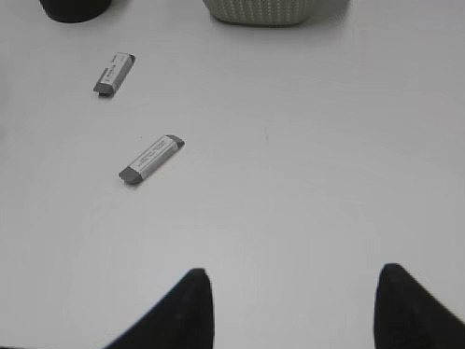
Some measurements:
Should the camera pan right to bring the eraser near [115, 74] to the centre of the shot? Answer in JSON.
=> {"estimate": "no"}
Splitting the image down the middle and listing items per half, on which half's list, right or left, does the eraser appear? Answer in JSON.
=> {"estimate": "left"}
